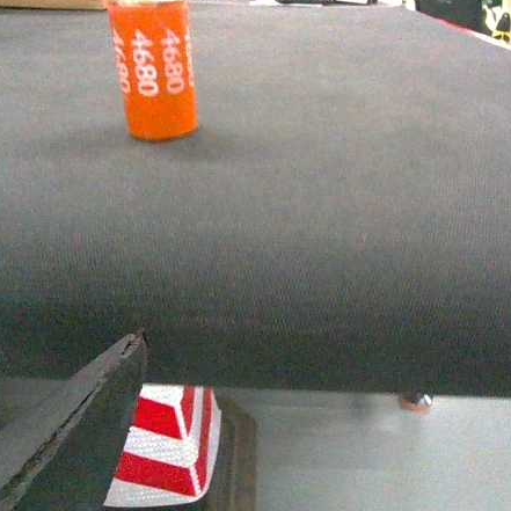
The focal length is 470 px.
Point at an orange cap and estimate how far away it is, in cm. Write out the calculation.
Pixel: (153, 65)
Opposite edges: (117, 68), (191, 61)
Apparent span = √((191 - 117)² + (68 - 61)²) = 74 px
Real span ≈ 4.5 cm
Distance = focal length · real span / apparent span = 470 · 4.5 / 74 = 28.6 cm
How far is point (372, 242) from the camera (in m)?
0.214
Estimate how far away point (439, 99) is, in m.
0.418
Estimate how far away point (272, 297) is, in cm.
20.4
